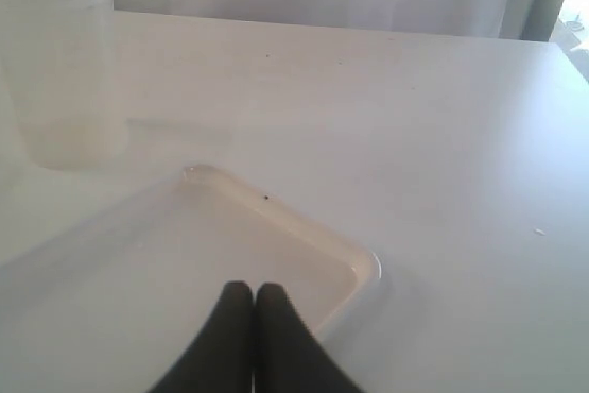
(1) Suppose a robot drags the frosted plastic cup a little to the left. Relative to the image, is that away from the centre or toward the centre?
Solution: away from the centre
(2) Which gripper side, right or left, should face the frosted plastic cup for a sideways push, as the camera sees it?
Solution: left
